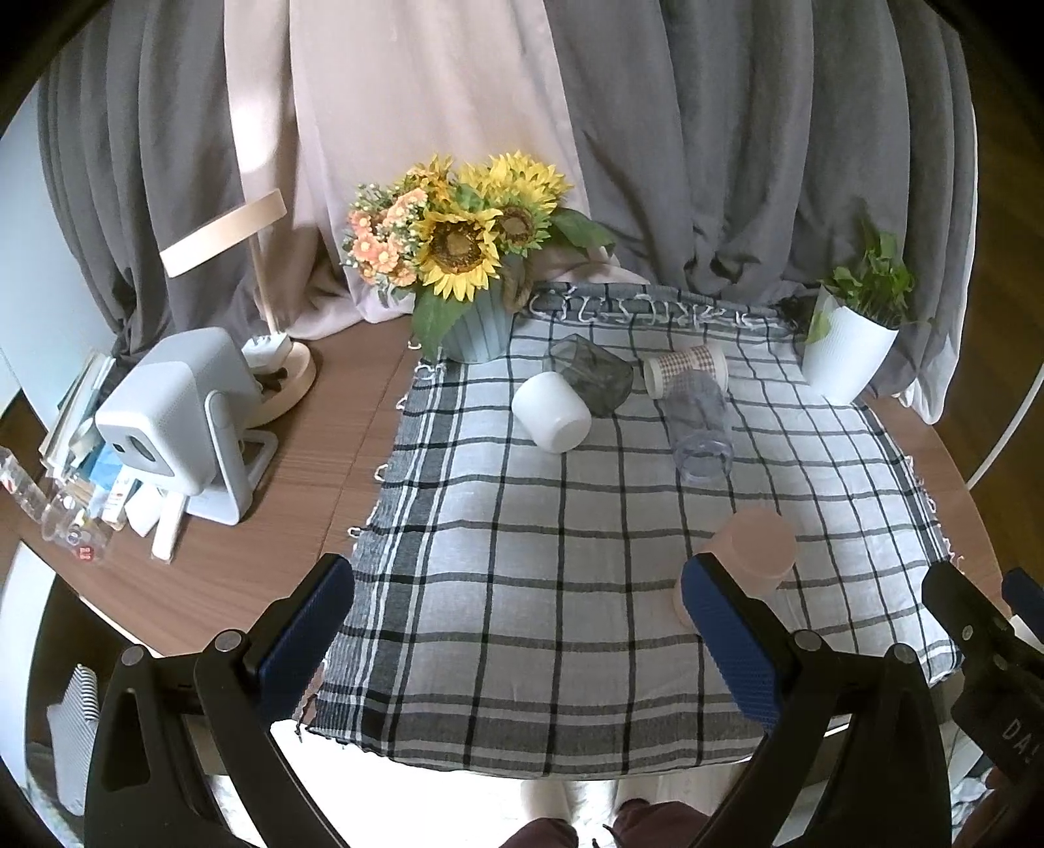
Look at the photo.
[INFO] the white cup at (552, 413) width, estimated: 6 cm
